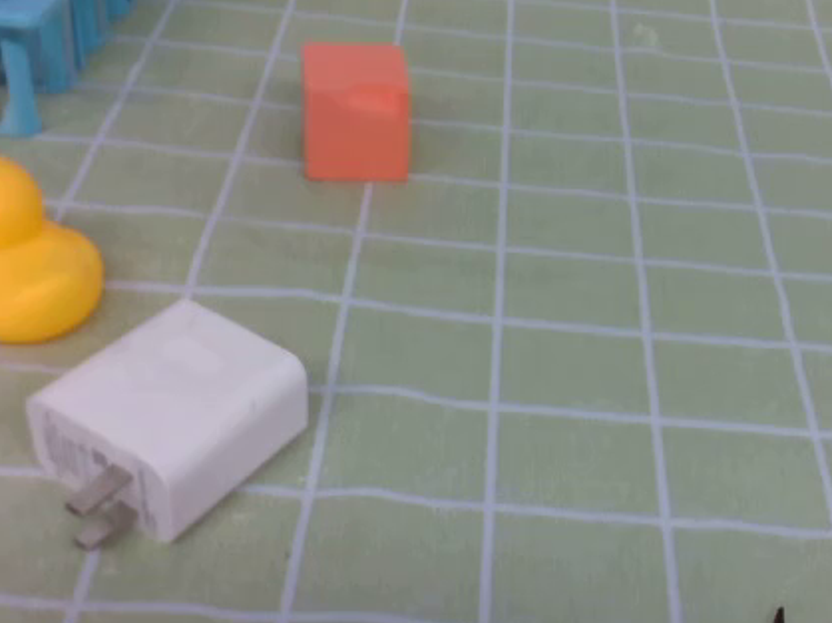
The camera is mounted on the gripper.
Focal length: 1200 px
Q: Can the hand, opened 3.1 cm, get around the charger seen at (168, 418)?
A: no
